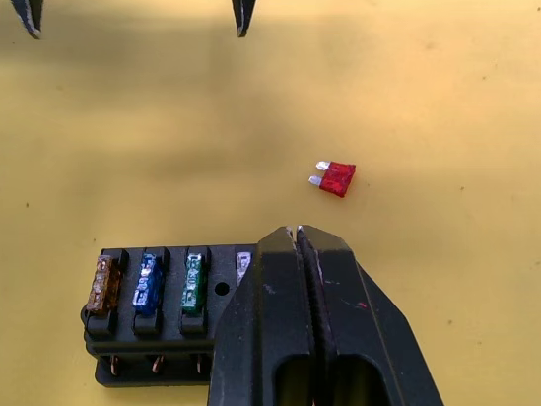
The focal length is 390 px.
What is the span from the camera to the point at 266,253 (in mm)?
76

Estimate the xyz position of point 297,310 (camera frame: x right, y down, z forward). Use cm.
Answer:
(0.4, 1.8, 6.4)

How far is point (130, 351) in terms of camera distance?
0.387 ft

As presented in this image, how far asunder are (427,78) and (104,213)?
182 mm

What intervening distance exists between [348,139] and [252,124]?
4.8 cm

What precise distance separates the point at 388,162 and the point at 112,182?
0.127 metres

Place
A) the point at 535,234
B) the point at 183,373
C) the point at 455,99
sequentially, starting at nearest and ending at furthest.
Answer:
the point at 183,373, the point at 535,234, the point at 455,99

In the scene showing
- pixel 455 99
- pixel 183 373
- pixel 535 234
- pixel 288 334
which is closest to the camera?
pixel 288 334

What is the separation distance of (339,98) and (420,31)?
0.274 feet

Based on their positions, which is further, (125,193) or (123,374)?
(125,193)

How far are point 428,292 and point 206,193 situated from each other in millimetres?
99

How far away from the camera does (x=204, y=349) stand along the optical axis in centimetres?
11.7

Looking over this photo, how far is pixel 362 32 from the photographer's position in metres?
0.239

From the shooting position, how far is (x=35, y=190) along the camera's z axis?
170 mm

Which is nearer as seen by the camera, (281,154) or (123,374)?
(123,374)

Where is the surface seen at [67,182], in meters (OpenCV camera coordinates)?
(-0.092, -0.009, 0.172)

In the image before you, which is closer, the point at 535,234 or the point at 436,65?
the point at 535,234

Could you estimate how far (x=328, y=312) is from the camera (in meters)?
0.065

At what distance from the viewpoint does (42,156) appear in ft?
0.594

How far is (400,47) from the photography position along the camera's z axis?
23.1 cm

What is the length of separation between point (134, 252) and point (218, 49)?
14.3cm

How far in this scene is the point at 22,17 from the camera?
4.99 inches

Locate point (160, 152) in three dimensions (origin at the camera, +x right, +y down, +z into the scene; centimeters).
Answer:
(-5.3, -2.4, 18.3)
